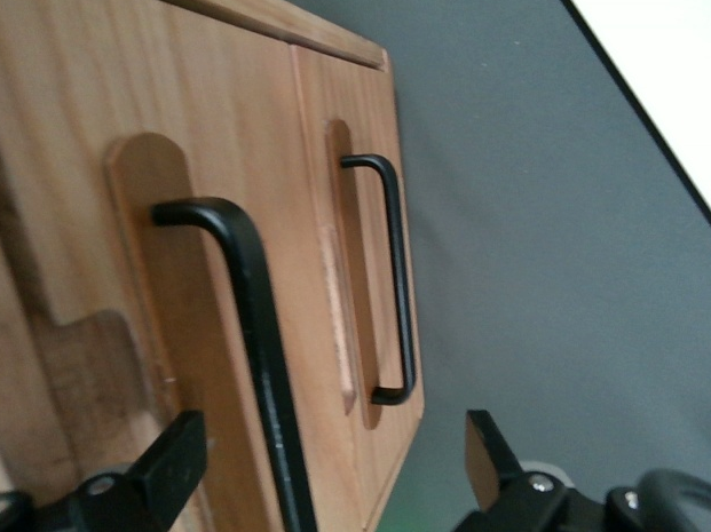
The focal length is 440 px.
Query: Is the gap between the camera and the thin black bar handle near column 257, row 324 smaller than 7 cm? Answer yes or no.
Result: no
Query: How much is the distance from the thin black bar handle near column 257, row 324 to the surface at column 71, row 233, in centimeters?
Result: 5.5 cm
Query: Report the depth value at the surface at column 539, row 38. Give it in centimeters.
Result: 31.9 cm
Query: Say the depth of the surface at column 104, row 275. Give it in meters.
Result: 0.124 m
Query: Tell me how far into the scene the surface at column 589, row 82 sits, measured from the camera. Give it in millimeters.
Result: 315 mm
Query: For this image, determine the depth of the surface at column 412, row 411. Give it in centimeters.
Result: 41.0 cm
